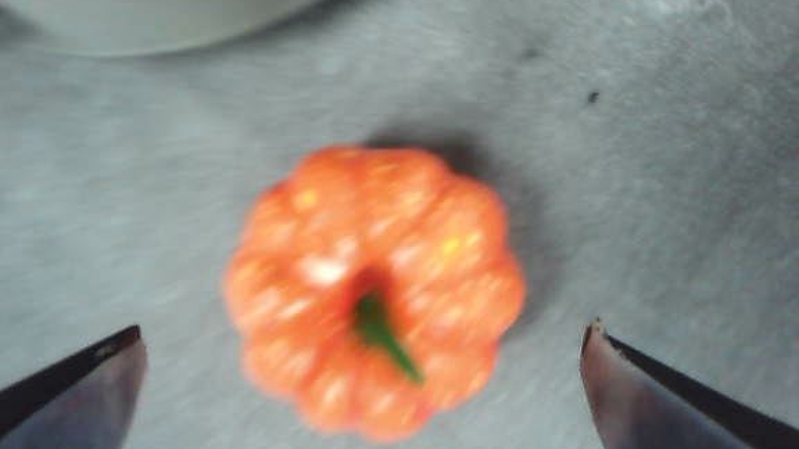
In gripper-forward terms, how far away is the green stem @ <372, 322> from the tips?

Still 0.029 metres.

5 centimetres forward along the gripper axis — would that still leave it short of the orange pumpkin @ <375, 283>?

No.

